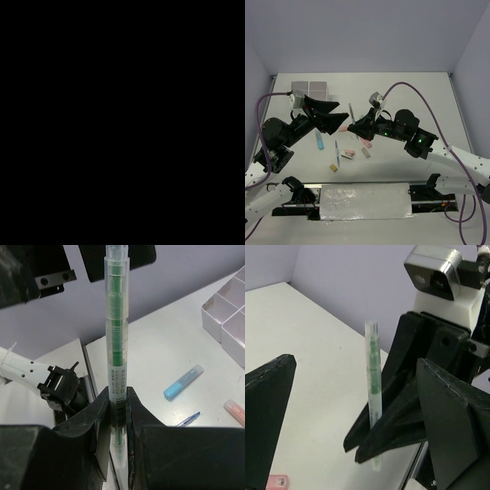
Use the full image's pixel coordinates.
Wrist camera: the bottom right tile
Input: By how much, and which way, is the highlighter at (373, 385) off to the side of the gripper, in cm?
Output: 1.2 cm right.
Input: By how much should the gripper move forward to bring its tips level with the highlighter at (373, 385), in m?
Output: 0.007 m.
